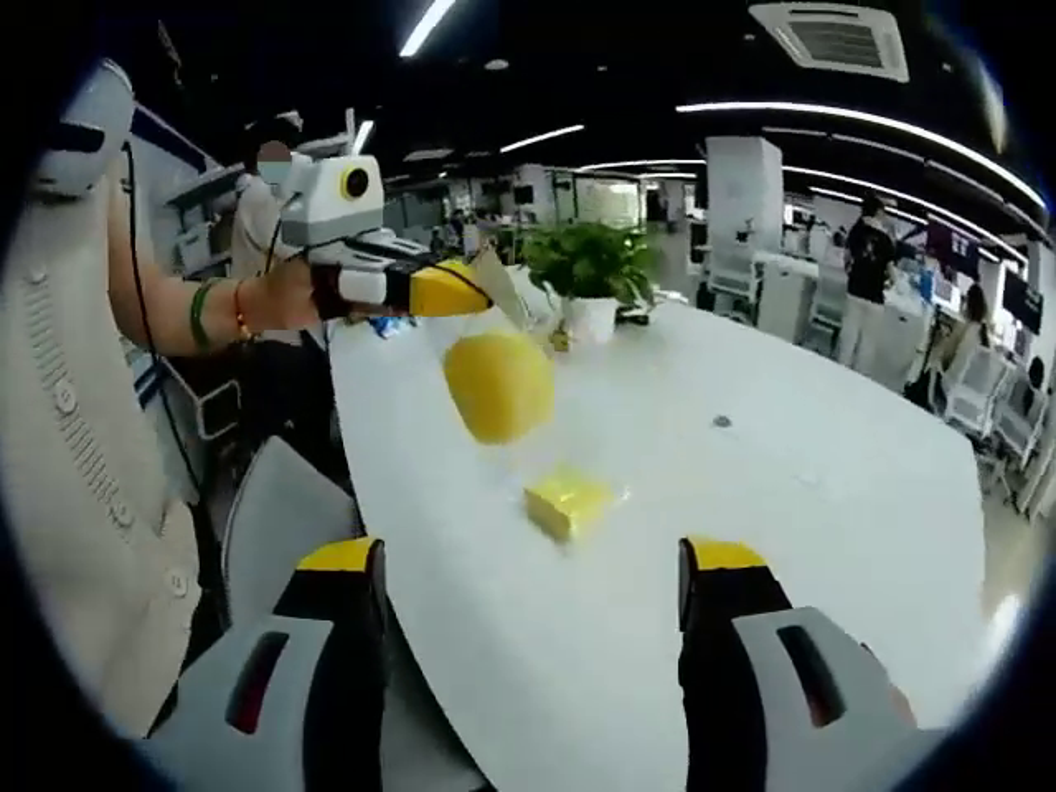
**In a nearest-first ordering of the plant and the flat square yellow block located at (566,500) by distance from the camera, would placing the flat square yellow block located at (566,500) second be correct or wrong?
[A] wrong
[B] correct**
[A]

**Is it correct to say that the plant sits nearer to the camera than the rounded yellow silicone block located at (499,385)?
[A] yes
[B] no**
[B]

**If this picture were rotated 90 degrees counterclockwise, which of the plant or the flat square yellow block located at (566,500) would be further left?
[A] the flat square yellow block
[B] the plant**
[B]

